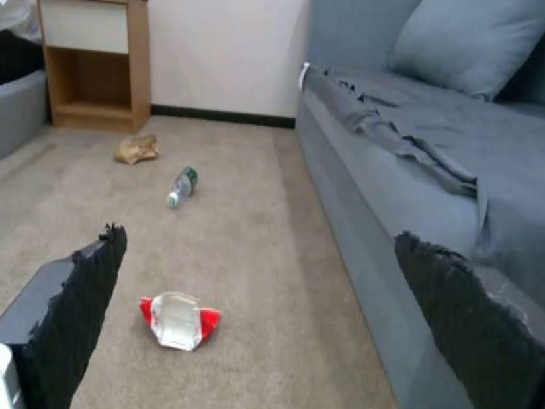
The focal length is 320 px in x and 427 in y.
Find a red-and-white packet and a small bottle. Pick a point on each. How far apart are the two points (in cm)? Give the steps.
Red-and-white packet: pixel (179, 321), depth ≈ 61.3 cm
Small bottle: pixel (183, 186), depth ≈ 105.5 cm
Difference in the image plane ≈ 25.5 cm
Depth difference = 105.5 - 61.3 = 44.2 cm
Total distance = √(difference in the image plane² + depth difference²) = √(25.5² + 44.2²) = 51.0 cm
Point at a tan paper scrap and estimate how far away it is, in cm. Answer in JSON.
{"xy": [135, 149], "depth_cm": 128.3}
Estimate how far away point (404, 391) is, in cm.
54.3
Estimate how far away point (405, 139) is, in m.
0.574
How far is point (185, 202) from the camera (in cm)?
106.7
